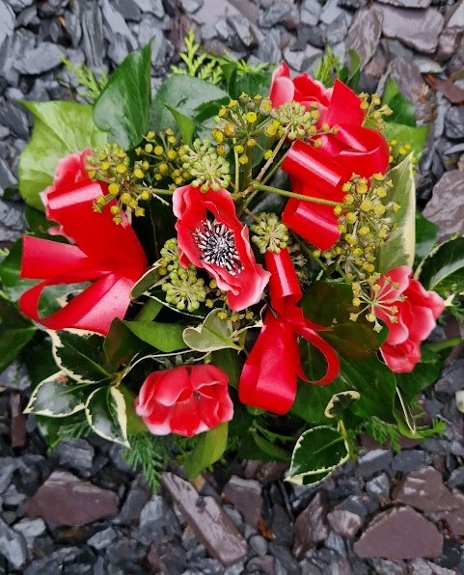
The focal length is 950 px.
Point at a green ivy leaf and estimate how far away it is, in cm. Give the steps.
Pixel: (401, 218)
Opposite edges: (395, 267), (408, 155)
Span in the image = sqrt((408 - 395)**2 + (267 - 155)**2) = 113 px
Real span ~ 8.3 cm
Depth = focal length * real span / span in the image = 950 * 8.3 / 113 = 69.8 cm
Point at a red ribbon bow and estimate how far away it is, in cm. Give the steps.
Pixel: (332, 168)
Opposite edges: (301, 235), (359, 98)
Span in the image = sqrt((359 - 301)**2 + (235 - 98)**2) = 149 px
Real span ~ 10.1 cm
Depth = focal length * real span / span in the image = 950 * 10.1 / 149 = 64.4 cm
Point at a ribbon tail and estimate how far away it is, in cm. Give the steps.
Pixel: (271, 369)
Opposite edges: (264, 409), (278, 319)
Span in the image = sqrt((278 - 264)**2 + (409 - 319)**2) = 91 px
Real span ~ 6.6 cm
Depth = focal length * real span / span in the image = 950 * 6.6 / 91 = 68.9 cm
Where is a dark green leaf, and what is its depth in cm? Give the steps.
Pixel: (126, 100)
Opposite edges: (117, 142), (149, 42)
Span in the image = sqrt((149 - 117)**2 + (142 - 42)**2) = 105 px
Real span ~ 7.8 cm
Depth = focal length * real span / span in the image = 950 * 7.8 / 105 = 70.6 cm
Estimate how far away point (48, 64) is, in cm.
90.8
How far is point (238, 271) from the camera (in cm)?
63.7
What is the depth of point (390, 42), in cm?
94.5
